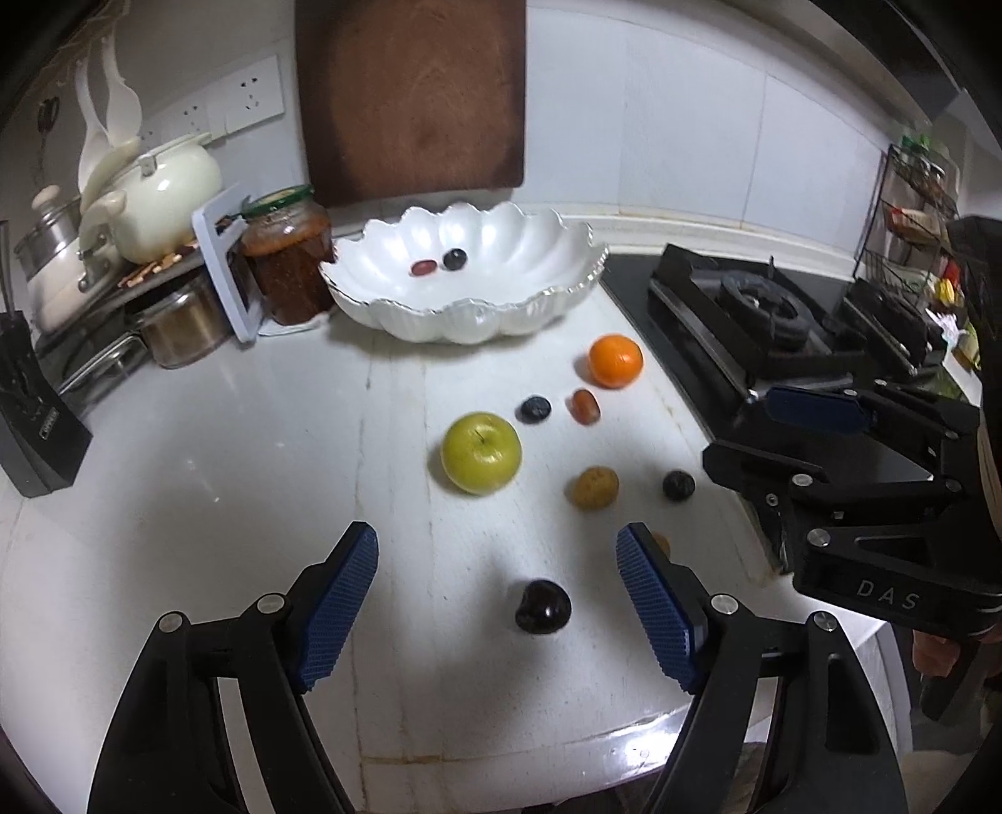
With left and right reversed by mistake, which of the dark cherry at (x=544, y=612) or the jar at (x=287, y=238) would be picked as 'the one on the right'?
a) the jar
b) the dark cherry
a) the jar

Of right or left, which half of the picture lacks the jar?
a) left
b) right
b) right

Would a sticker reading 'bigger of the pair' be misplaced if it went on the jar rather than the dark cherry at (x=544, y=612)?
a) yes
b) no
b) no

Counting pixel rows from the top of the image, which of the jar or the green apple has the higher row index?
a) the jar
b) the green apple
b) the green apple

If the image is revealed gradually from the bottom up, which of the green apple or the dark cherry at (x=544, y=612) appears last?
a) the dark cherry
b) the green apple
b) the green apple

